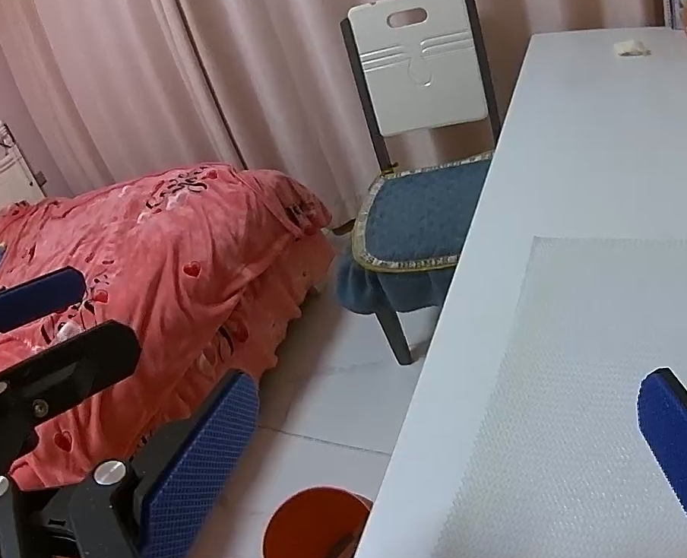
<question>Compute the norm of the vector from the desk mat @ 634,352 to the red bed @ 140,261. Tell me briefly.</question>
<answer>They're about 1140 mm apart.</answer>
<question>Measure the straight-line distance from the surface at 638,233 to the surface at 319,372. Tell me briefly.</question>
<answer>Estimated: 1129 mm.</answer>
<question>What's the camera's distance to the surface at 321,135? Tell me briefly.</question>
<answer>1696 mm, roughly.</answer>
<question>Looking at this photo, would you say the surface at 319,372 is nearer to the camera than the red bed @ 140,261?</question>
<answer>nope</answer>
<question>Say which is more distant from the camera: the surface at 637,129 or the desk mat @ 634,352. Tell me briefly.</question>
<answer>Farther: the surface at 637,129</answer>
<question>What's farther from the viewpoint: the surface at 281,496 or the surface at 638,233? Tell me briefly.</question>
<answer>Probably the surface at 281,496.</answer>
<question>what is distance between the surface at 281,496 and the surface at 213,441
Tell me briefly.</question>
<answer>That's roughly 1180 mm.</answer>
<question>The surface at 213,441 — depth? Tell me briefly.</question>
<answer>Around 97 mm.</answer>
